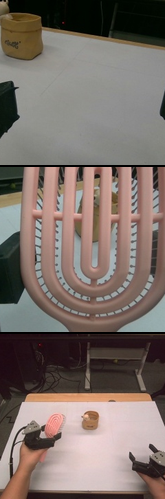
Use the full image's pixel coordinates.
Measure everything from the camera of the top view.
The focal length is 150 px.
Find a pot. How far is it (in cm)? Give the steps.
Position in the image: (21, 36)
Edges: (1, 37), (41, 35)
Span in the image = sqrt((41 - 1)^2 + (37 - 35)^2) = 40 px
Physical span ≈ 7.8 cm
Distance from the camera = focal length * physical span / span in the image = 150 * 7.8 / 40 = 29.2 cm
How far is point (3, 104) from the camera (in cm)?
7.6
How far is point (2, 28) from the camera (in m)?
0.283
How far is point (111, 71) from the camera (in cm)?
28.4
